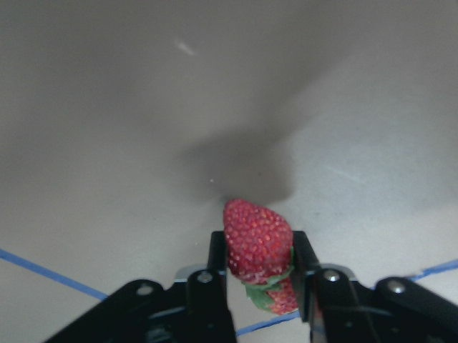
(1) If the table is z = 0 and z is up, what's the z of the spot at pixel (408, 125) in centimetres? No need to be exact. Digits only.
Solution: 0
